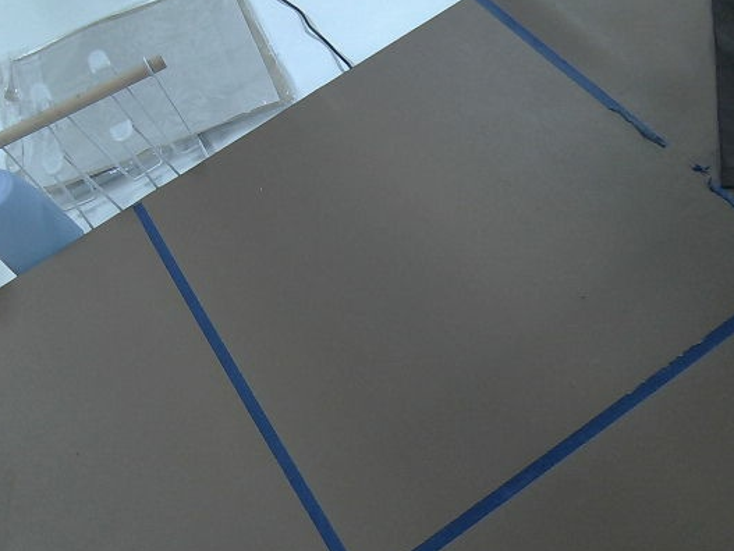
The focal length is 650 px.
Input: Find the distance between the spot at pixel (245, 214) and the spot at pixel (711, 189).
Options: 0.395 meters | 0.860 meters | 0.182 meters
Output: 0.395 meters
Input: How far does the spot at pixel (711, 189) lie from the point of view of this shot?
Options: 0.260 meters | 0.126 meters | 0.061 meters | 0.535 meters
Output: 0.535 meters
Input: What's the z-distance of the spot at pixel (231, 354) from the camera?
Options: 1.081 meters | 0.534 meters
Output: 0.534 meters
Input: What's the distance from my viewpoint to the spot at pixel (73, 347)?
Options: 0.559 meters | 1.973 meters | 3.705 meters | 1.050 meters
Output: 0.559 meters
Input: How far into the scene is the spot at pixel (454, 377), counting from the camera?
Options: 0.498 meters | 0.835 meters
Output: 0.498 meters
Input: Measure how far the spot at pixel (73, 347) and the spot at pixel (231, 354) are from each other.
Options: 0.215 meters | 0.315 meters | 0.148 meters
Output: 0.148 meters
